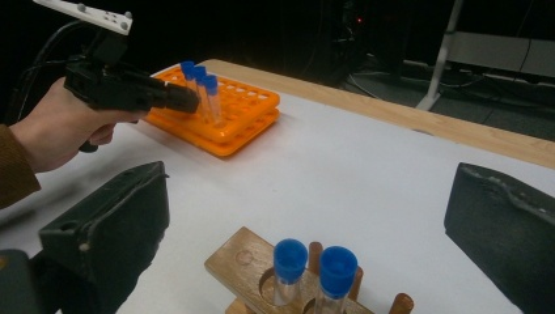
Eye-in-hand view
Input: the spot at (326, 181) further than 10 centimeters from cam
Output: yes
Input: the depth at the spot at (244, 76)? Reply in plain English.
Output: The camera is 63.7 centimeters from the spot at (244, 76).
Input: Camera distance of the spot at (471, 68)? Reply in plain English.
Output: Close to 182.9 centimeters.
Input: how far is it the spot at (432, 270) to the spot at (536, 160)
Reply in plain English.
Output: Around 25.4 centimeters, point to point.
Input: The spot at (471, 68) from the spot at (244, 76), distance? Reply in plain English.
Output: Approximately 183.3 centimeters.
Input: Work out whether the spot at (536, 160) or the spot at (432, 270) is the more distant one. Reply in plain English.
Output: The spot at (536, 160) is farther.
Input: Tell me the distance between the camera and the spot at (409, 247). Reply in plain English.
Output: Maybe 26.3 centimeters.
